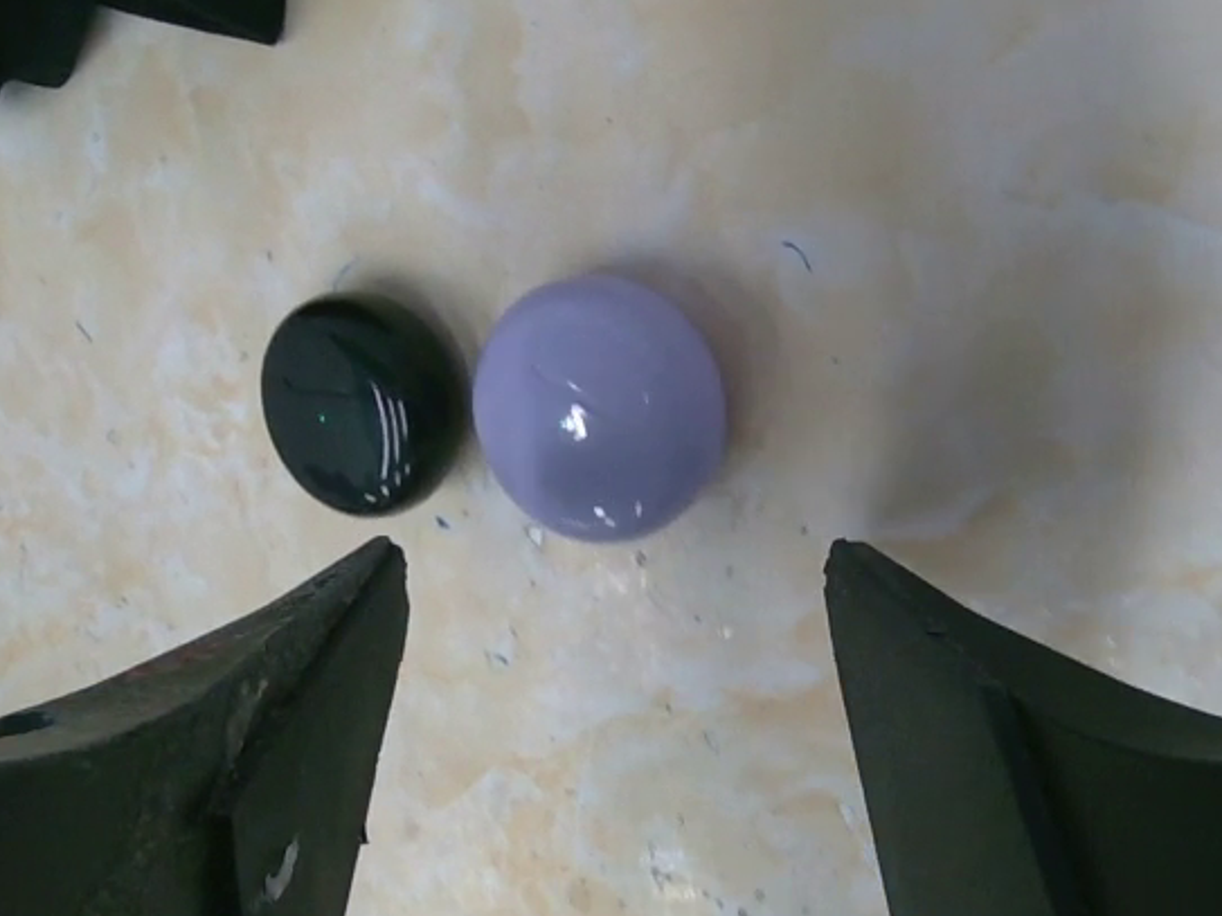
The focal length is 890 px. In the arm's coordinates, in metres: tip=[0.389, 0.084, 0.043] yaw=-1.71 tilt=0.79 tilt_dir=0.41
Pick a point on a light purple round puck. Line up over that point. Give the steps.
Light purple round puck: at (599, 406)
Going straight down, the gripper lands at: (649, 539)
Error right in the picture ≈ -0.007 m
Error up in the picture ≈ 0.024 m
Picture right, in the arm's axes = (cos(yaw), sin(yaw)) = (cos(-1.71), sin(-1.71)) = (-0.139, -0.990)
Picture up, in the arm's axes = (-sin(yaw), cos(yaw)) = (0.990, -0.139)
Move = error right × picture right + error up × picture up = -0.007 × (-0.139, -0.990) + 0.024 × (0.990, -0.139) = (0.025, 0.004) m
New position = tip + move = (0.389, 0.084) + (0.025, 0.004) = (0.414, 0.088) m
Length of the move = √(0.025² + 0.004²) = 0.025 m
Lined up to begin with (within 0.02 m)? 0.025 ≥ 0.02, so no
